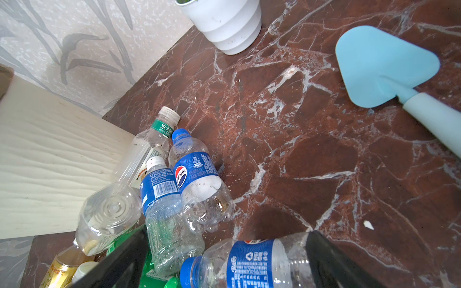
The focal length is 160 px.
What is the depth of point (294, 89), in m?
0.23
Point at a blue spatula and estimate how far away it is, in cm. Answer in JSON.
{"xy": [385, 65], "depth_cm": 17.3}
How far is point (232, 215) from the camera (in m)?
0.21
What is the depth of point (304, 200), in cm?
18.1
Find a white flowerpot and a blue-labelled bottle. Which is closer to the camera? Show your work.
White flowerpot: at (228, 20), depth ≈ 24.9 cm
Blue-labelled bottle: at (207, 200), depth ≈ 18.1 cm
Depths: 18.1 < 24.9
Closer: blue-labelled bottle
